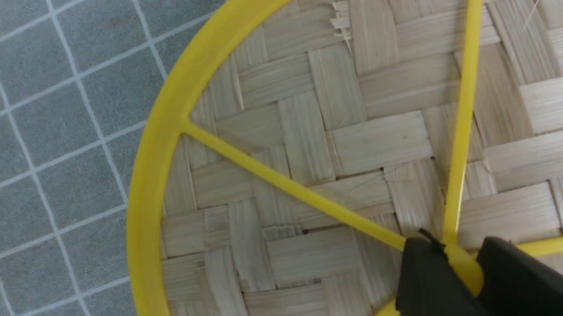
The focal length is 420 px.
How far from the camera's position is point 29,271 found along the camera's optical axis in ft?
0.80

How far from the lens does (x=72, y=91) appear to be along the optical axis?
0.24 m

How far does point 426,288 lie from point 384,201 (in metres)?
0.05

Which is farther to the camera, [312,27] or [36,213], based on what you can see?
[36,213]

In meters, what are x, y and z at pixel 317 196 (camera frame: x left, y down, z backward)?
(-0.012, 0.013, -0.138)

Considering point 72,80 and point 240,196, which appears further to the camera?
point 72,80

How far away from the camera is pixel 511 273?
0.314ft

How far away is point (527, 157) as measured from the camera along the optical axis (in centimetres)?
12.8

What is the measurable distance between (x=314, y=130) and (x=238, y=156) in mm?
28

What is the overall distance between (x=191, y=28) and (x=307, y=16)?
10.3 cm

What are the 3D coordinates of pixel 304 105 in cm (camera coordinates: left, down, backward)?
(-0.8, -1.8, -14.5)

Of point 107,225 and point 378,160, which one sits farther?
point 107,225

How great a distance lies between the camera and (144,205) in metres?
0.15

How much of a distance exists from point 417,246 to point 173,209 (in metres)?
0.09

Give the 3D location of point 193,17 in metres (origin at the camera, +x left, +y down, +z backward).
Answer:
(0.048, -0.076, -0.230)

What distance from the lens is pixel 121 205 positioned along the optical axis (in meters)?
0.23

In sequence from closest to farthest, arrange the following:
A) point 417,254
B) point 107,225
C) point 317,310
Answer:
1. point 417,254
2. point 317,310
3. point 107,225

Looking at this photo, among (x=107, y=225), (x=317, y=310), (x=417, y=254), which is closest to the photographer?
(x=417, y=254)

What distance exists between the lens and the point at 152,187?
15.1 centimetres

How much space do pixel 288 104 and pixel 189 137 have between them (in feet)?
0.12

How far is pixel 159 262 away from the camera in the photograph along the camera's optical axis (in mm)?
150

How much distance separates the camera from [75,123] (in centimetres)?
24.2
